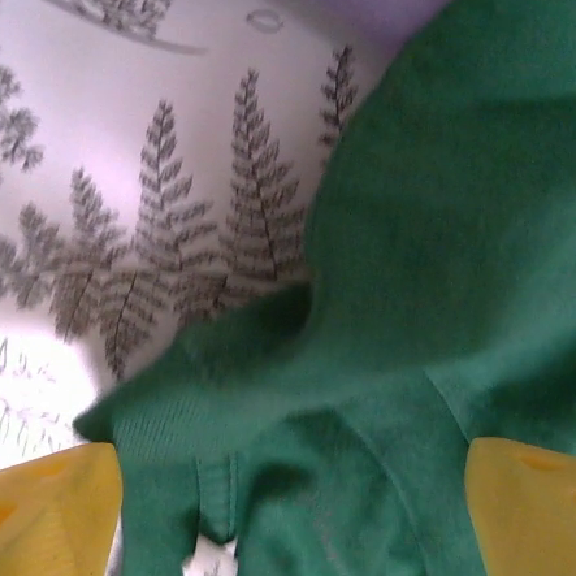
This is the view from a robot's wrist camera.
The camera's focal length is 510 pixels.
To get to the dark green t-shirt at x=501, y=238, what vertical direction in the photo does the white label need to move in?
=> up
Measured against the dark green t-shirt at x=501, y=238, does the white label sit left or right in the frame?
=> left
